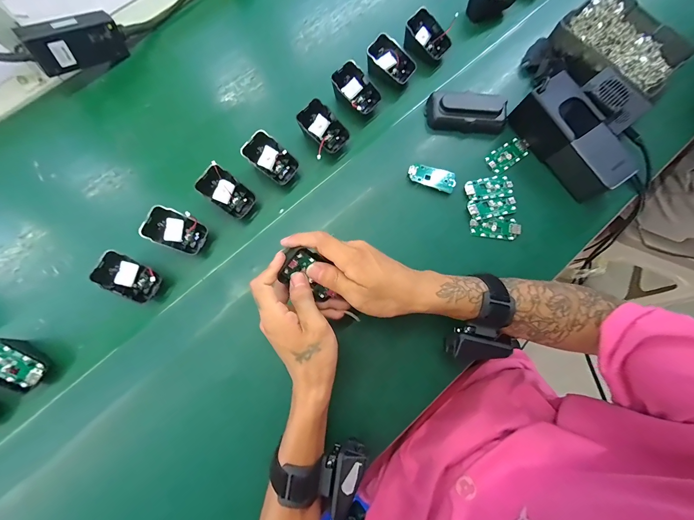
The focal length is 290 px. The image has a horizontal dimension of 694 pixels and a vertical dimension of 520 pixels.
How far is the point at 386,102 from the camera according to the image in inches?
17.39

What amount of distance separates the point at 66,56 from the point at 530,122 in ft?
2.118

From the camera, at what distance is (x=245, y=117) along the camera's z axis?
50.5 centimetres

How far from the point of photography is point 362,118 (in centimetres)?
43.6

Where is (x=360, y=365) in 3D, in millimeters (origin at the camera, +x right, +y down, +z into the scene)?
(17, 129, 355)

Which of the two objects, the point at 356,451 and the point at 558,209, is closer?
the point at 356,451

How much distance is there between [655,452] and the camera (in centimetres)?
25.4

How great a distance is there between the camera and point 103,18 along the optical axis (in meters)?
0.418

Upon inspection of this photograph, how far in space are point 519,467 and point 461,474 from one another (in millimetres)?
67

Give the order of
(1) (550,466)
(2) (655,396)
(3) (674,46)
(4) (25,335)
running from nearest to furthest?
1. (2) (655,396)
2. (1) (550,466)
3. (4) (25,335)
4. (3) (674,46)

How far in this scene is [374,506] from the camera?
1.303 ft

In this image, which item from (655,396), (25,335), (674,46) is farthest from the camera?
(674,46)

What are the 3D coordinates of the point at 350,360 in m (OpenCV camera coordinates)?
(0.005, 0.123, 0.355)

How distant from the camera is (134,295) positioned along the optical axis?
0.358m

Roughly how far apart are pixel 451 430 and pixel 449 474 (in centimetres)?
5.0

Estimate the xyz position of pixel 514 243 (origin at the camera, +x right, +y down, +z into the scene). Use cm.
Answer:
(21.8, -2.2, 38.1)

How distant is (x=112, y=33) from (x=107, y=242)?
1.017ft

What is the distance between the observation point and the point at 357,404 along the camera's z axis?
33.9 cm

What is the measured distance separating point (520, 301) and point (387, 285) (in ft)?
0.480

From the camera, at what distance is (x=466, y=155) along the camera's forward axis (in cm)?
40.8

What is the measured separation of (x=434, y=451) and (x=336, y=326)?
212mm

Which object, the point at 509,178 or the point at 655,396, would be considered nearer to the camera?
the point at 655,396

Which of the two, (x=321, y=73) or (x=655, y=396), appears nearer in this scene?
(x=655, y=396)
